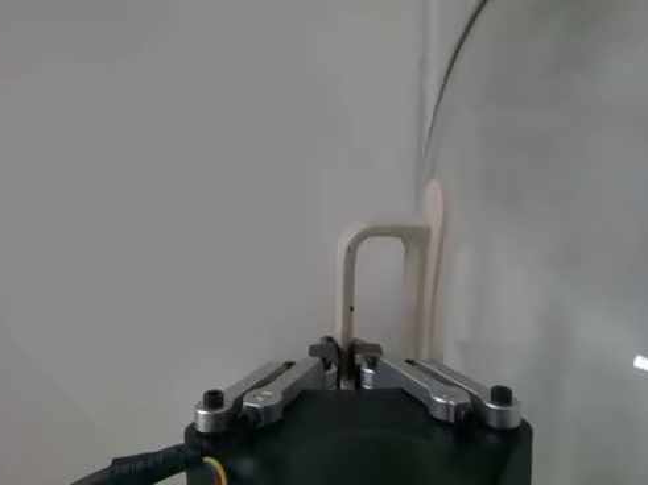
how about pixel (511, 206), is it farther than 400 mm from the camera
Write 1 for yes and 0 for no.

0

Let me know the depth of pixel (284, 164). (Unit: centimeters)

~56.9 cm.

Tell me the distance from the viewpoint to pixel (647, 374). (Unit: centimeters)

~18.3 cm.

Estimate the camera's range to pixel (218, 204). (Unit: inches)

~23.0 in.

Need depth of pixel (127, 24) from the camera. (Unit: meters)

~0.525 m.

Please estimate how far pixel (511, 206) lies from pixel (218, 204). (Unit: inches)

~15.4 in.

